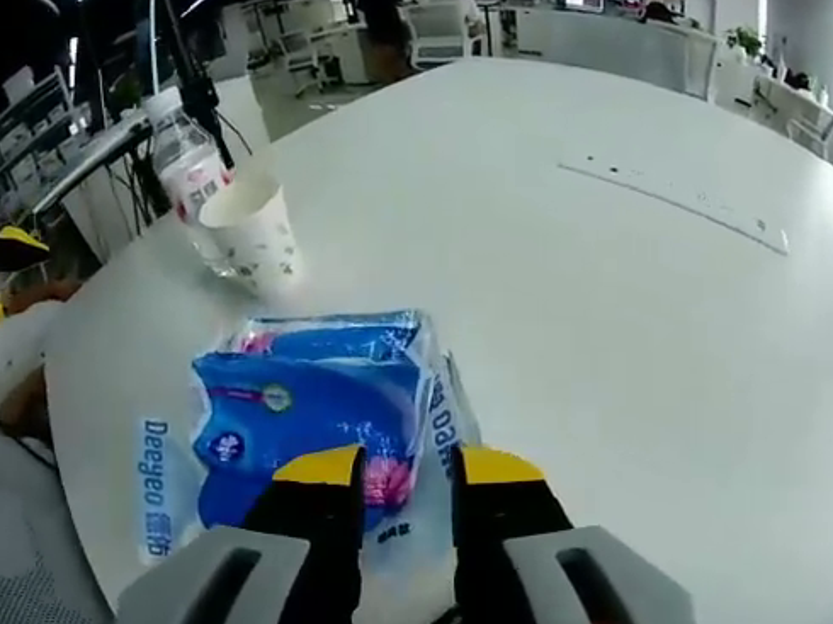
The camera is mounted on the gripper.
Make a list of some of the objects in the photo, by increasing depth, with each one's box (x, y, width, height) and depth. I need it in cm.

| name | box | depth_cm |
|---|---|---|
| blue wet wipes pack | [192, 311, 242, 216] | 18.1 |
| white paper cup | [199, 168, 104, 130] | 21.7 |
| clear plastic bottle | [143, 87, 90, 190] | 23.0 |
| white office chair | [405, 0, 79, 70] | 228.1 |
| white office chair | [280, 32, 50, 65] | 362.8 |

